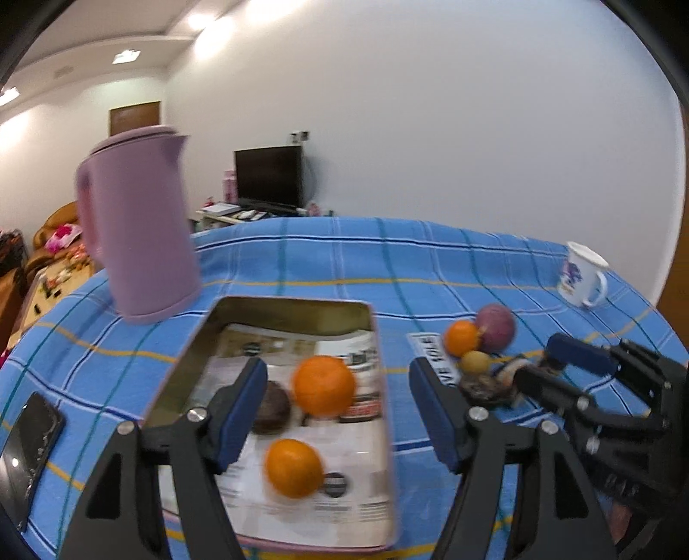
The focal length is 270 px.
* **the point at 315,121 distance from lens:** 5.0 feet
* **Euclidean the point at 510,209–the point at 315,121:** 4.4 feet
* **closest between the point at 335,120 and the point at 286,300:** the point at 286,300
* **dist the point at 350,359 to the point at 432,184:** 4.4 feet
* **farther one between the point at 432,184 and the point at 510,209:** the point at 432,184
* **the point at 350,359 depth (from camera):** 0.8 feet
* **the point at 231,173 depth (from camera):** 6.8 feet
